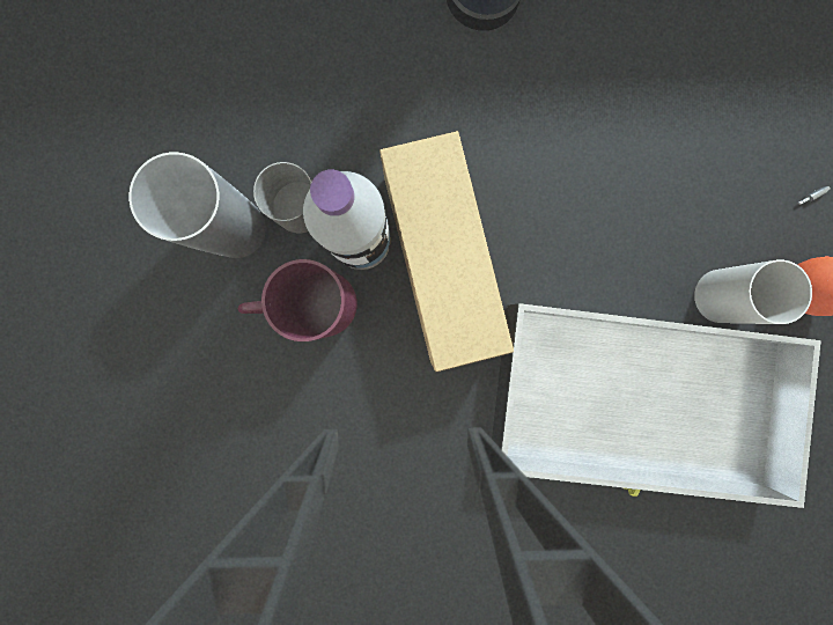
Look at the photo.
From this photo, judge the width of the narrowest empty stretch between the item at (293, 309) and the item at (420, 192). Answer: 6.6 centimetres
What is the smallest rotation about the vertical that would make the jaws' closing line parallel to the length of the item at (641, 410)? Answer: 7°
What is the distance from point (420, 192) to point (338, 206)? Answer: 12.2 centimetres
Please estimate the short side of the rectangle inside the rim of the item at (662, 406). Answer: 16.9 centimetres
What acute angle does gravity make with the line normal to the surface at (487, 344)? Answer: 0°
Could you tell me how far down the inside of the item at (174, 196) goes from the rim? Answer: 11.3 centimetres
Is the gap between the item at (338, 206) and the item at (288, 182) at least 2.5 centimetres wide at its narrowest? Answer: No
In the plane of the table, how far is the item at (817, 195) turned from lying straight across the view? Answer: 28°
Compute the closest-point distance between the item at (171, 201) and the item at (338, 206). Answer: 7.4 centimetres
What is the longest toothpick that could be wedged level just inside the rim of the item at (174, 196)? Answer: 7.3 centimetres
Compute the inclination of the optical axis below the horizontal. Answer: 88°
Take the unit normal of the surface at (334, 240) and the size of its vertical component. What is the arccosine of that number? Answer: 58°
